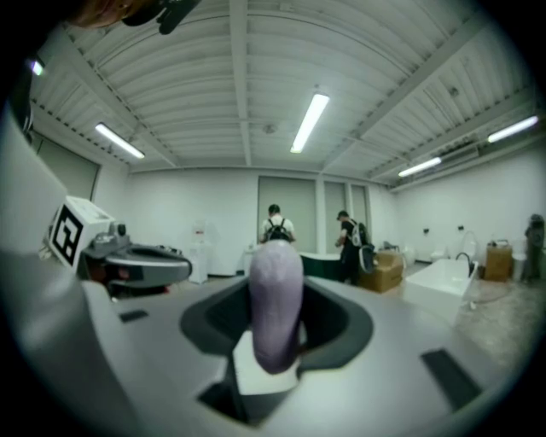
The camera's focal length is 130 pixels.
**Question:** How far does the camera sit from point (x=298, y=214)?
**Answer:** 3.31 m.

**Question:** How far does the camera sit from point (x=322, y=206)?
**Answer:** 3.29 m.

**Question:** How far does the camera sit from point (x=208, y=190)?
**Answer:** 2.91 m.

